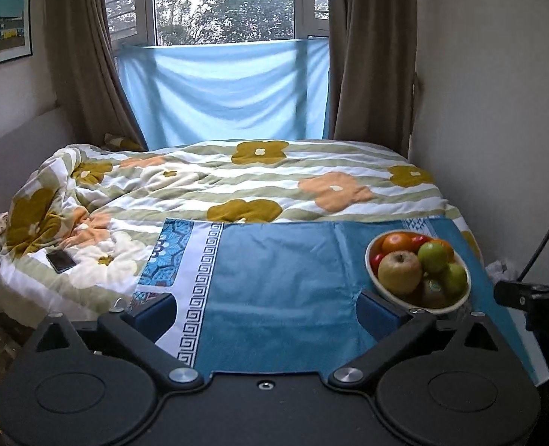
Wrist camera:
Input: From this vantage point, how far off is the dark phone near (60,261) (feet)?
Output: 2.4
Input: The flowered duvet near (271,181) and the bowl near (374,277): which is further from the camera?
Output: flowered duvet
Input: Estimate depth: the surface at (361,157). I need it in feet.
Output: 4.3
